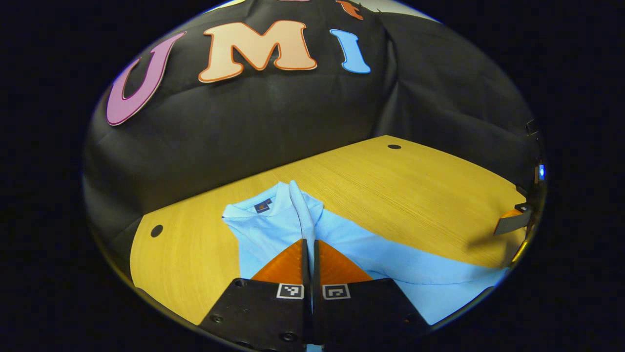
Question: Find the depth of the tabletop at <391, 195>. Use a full sentence.
Answer: The z-distance from the camera to the tabletop at <391, 195> is 0.265 m.

Question: I'm wondering how far the blue shirt at <371, 254> is from the tabletop at <391, 195>. Use a full sentence.
Answer: Measured in 3D, the distance from the tabletop at <391, 195> to the blue shirt at <371, 254> is 0.147 m.

Question: I'd like the distance from the camera to the spot at pixel <404, 181>. Use a full sentence.
Answer: From the viewpoint of this photo, the spot at pixel <404, 181> is 0.300 m away.

Question: is the blue shirt at <371, 254> nearer to camera compared to the spot at pixel <299, 95>
(Y/N)
Answer: Y

Question: Depth to the spot at pixel <261, 135>, please. Use a full sentence.
Answer: Seen from the camera, the spot at pixel <261, 135> lies at a depth of 0.388 m.

Question: Need depth of the spot at pixel <414, 96> from the camera. Use a full sentence.
Answer: The range from the camera to the spot at pixel <414, 96> is 0.453 m.

Question: How far does the camera sit from the spot at pixel <333, 156>? Use a full sentence.
Answer: The depth of the spot at pixel <333, 156> is 0.458 m.

